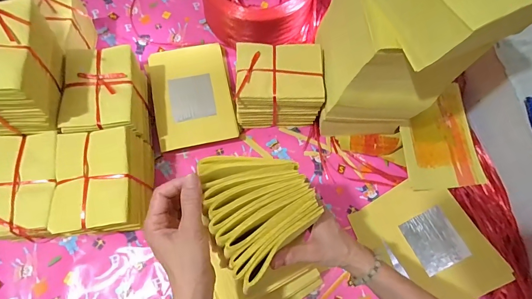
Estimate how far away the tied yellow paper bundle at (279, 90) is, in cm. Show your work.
Opposite edges: (235, 87), (325, 87)
True size ≈ 18.7 cm
Size in the image = 325 - 235 = 90 px
Focal length ≈ 320 px
Depth = focal length · true size / size in the image = 320 · 18.7 / 90 = 66.5 cm
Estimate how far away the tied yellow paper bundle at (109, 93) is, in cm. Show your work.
Opposite edges: (68, 51), (149, 142)
True size ≈ 24.3 cm
Size in the image = √((149 - 68)² + (142 - 51)²) = 122 px
Depth = focal length · true size / size in the image = 320 · 24.3 / 122 = 63.7 cm
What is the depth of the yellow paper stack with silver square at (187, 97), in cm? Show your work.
Opposite edges: (182, 47), (200, 144)
True size ≈ 21.9 cm
Size in the image = √((200 - 182)² + (144 - 47)²) = 99 px
Depth = focal length · true size / size in the image = 320 · 21.9 / 99 = 70.8 cm
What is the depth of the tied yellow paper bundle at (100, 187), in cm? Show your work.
Opposite edges: (102, 129), (102, 232)
True size ≈ 18.7 cm
Size in the image = 232 - 129 = 103 px
Depth = focal length · true size / size in the image = 320 · 18.7 / 103 = 58.1 cm
